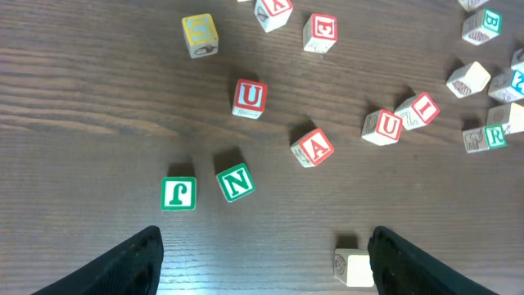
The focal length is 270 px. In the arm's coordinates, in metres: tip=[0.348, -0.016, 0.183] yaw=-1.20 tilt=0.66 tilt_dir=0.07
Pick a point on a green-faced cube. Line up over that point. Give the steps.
Green-faced cube: at (235, 180)
Spot straight below the gripper: (222, 210)
Error right in the image ≈ 0.008 m
Error up in the image ≈ 0.030 m
Image right, in the arm's axes = (cos(yaw), sin(yaw)) = (cos(-1.20), sin(-1.20)) = (0.362, -0.932)
Image up, in the arm's axes = (-sin(yaw), cos(yaw)) = (0.932, 0.362)
Move = error right * image right + error up * image up = 0.008 * (0.362, -0.932) + 0.030 * (0.932, 0.362) = (0.031, 0.003) m
New position = tip + move = (0.348, -0.016) + (0.031, 0.003) = (0.379, -0.013) m
Length of the move = sqrt(0.031^2 + 0.003^2) = 0.031 m
Lined up before moving (within 0.02 m)? 0.031 >= 0.02, so no
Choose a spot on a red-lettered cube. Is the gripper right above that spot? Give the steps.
Red-lettered cube: at (251, 90)
Spot straight below the gripper: (222, 210)
Error right in the image ≈ 0.023 m
Error up in the image ≈ 0.121 m
Image right, in the arm's axes = (cos(yaw), sin(yaw)) = (cos(-1.20), sin(-1.20)) = (0.362, -0.932)
Image up, in the arm's axes = (-sin(yaw), cos(yaw)) = (0.932, 0.362)
Move = error right * image right + error up * image up = 0.023 * (0.362, -0.932) + 0.121 * (0.932, 0.362) = (0.121, 0.022) m
New position = tip + move = (0.348, -0.016) + (0.121, 0.022) = (0.469, 0.006) m
Length of the move = sqrt(0.121^2 + 0.022^2) = 0.123 m
Lined up (within 0.02 m)? 0.123 >= 0.02, so no
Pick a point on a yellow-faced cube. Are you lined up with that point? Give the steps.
Yellow-faced cube: at (201, 35)
Spot straight below the gripper: (222, 210)
Error right in the image ≈ -0.030 m
Error up in the image ≈ 0.174 m
Image right, in the arm's axes = (cos(yaw), sin(yaw)) = (cos(-1.20), sin(-1.20)) = (0.362, -0.932)
Image up, in the arm's axes = (-sin(yaw), cos(yaw)) = (0.932, 0.362)
Move = error right * image right + error up * image up = -0.030 * (0.362, -0.932) + 0.174 * (0.932, 0.362) = (0.151, 0.091) m
New position = tip + move = (0.348, -0.016) + (0.151, 0.091) = (0.499, 0.075) m
Length of the move = sqrt(0.151^2 + 0.091^2) = 0.176 m
Lined up (within 0.02 m)? 0.176 >= 0.02, so no
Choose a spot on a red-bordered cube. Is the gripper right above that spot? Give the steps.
Red-bordered cube: at (382, 124)
Spot straight below the gripper: (222, 210)
Error right in the image ≈ 0.172 m
Error up in the image ≈ 0.095 m
Image right, in the arm's axes = (cos(yaw), sin(yaw)) = (cos(-1.20), sin(-1.20)) = (0.362, -0.932)
Image up, in the arm's axes = (-sin(yaw), cos(yaw)) = (0.932, 0.362)
Move = error right * image right + error up * image up = 0.172 * (0.362, -0.932) + 0.095 * (0.932, 0.362) = (0.151, -0.126) m
New position = tip + move = (0.348, -0.016) + (0.151, -0.126) = (0.499, -0.142) m
Length of the move = sqrt(0.151^2 + (-0.126)^2) = 0.197 m
Lined up (within 0.02 m)? 0.197 >= 0.02, so no
